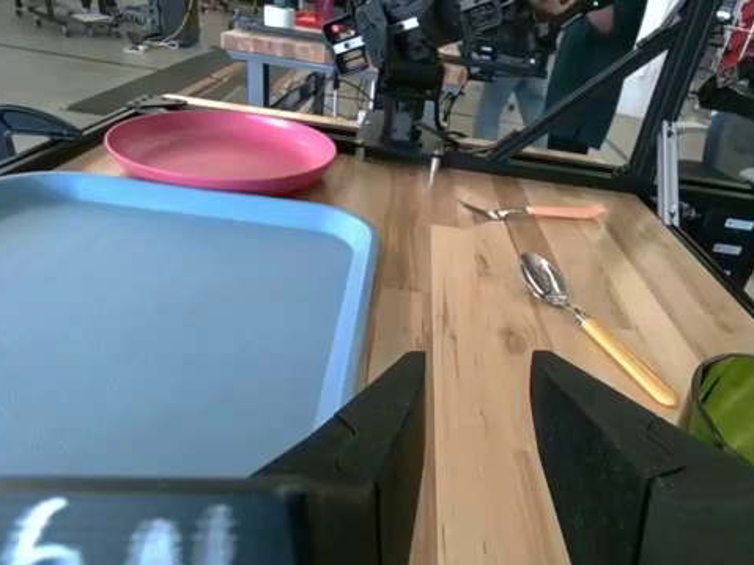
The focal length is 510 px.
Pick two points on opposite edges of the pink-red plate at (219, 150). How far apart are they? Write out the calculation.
Actual size ≈ 25.1 cm
Opposite edges: (105, 139), (333, 161)
Size in pixels = √((333 - 105)² + (161 - 139)²) = 229 px
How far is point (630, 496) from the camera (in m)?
0.07
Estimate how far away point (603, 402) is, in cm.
8.0
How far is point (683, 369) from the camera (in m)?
0.41
